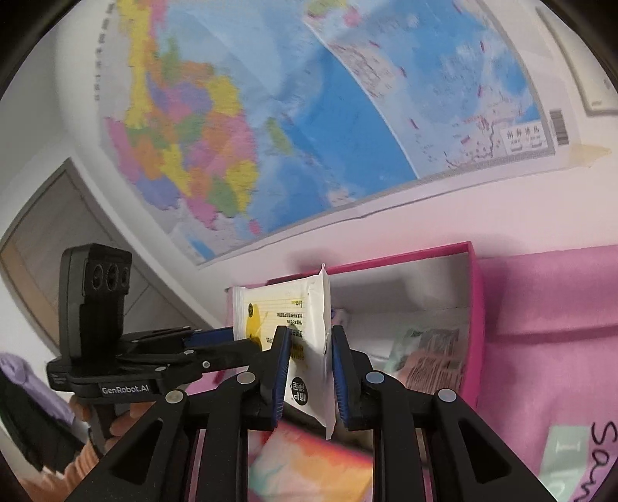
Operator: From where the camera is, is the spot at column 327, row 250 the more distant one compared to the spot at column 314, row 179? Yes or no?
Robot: yes
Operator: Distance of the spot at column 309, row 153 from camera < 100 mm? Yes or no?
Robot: no
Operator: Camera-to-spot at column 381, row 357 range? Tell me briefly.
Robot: Looks like 245 mm.
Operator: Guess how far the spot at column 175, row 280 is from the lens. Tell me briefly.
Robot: I'd estimate 1308 mm.
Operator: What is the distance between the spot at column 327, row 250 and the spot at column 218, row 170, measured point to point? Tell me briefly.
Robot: roughly 202 mm
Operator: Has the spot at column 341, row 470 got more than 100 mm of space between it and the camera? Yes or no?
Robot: yes
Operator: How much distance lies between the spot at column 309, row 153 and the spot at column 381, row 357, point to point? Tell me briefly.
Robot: They're about 231 mm apart.
